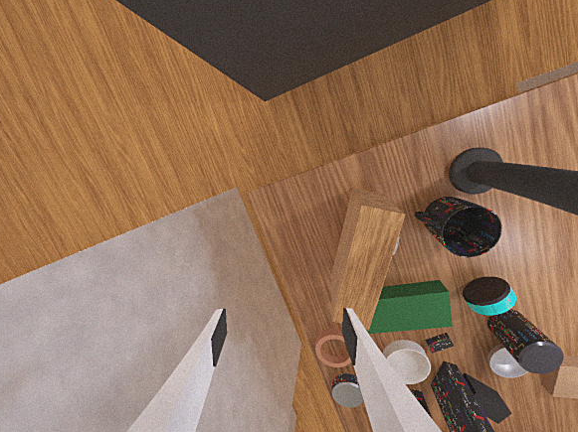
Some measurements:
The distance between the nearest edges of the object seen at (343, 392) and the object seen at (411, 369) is 7.9 centimetres.
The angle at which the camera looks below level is 72 deg.
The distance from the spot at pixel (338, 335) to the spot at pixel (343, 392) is 17.0 centimetres.
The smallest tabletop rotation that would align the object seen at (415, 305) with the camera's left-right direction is 14 deg.
